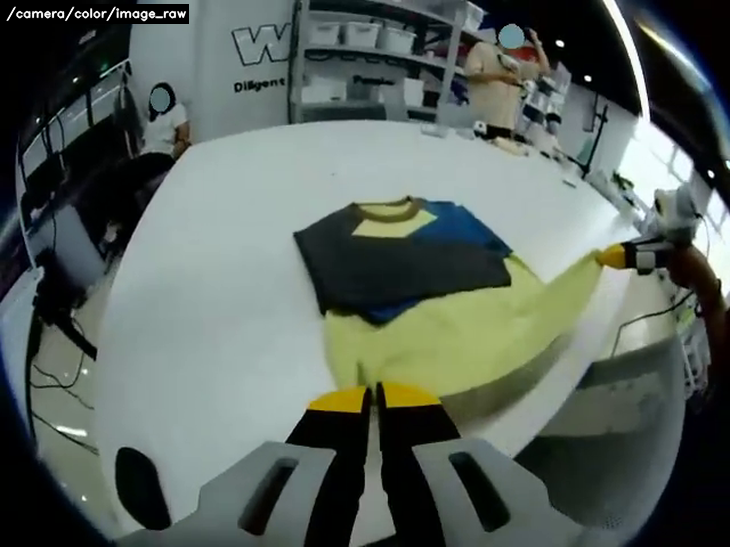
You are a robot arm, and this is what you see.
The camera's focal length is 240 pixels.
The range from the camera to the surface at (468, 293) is 31cm.
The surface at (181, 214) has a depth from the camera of 37cm.
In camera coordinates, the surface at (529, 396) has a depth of 21cm.
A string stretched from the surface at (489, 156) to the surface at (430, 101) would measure 222cm.
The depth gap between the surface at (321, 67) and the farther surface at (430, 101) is 55cm.
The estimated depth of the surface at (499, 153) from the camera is 94cm.
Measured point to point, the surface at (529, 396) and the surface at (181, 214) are 65cm apart.
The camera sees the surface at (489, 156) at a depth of 84cm.
